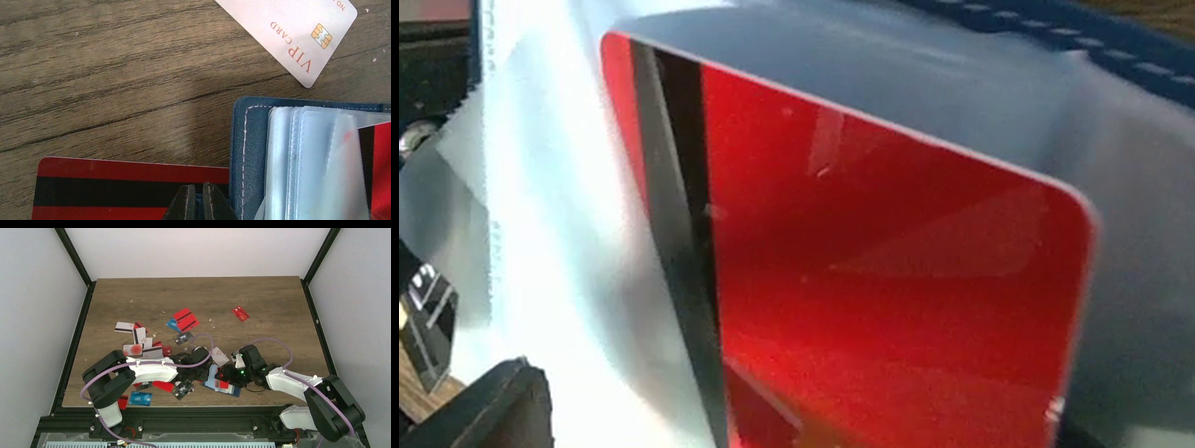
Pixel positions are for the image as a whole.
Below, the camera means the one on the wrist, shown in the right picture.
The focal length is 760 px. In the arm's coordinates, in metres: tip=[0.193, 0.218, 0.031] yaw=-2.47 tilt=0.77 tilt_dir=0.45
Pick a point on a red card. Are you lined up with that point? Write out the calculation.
Red card: at (897, 307)
Going straight down, the gripper lands at: (747, 404)
Gap right in the image ≈ 0.022 m
Gap up in the image ≈ 0.023 m
Image right, in the arm's axes = (cos(yaw), sin(yaw)) = (cos(-2.47), sin(-2.47)) = (-0.783, -0.622)
Image up, in the arm's axes = (-sin(yaw), cos(yaw)) = (0.622, -0.783)
Move = gap right · image right + gap up · image up = 0.022 · (-0.783, -0.622) + 0.023 · (0.622, -0.783) = (-0.003, -0.032) m
Goal = tip + move = (0.193, 0.218) + (-0.003, -0.032) = (0.190, 0.186) m
Length of the move = √((-0.003)² + (-0.032)²) = 0.032 m
Lined up (within 0.02 m)? 0.032 ≥ 0.02, so no
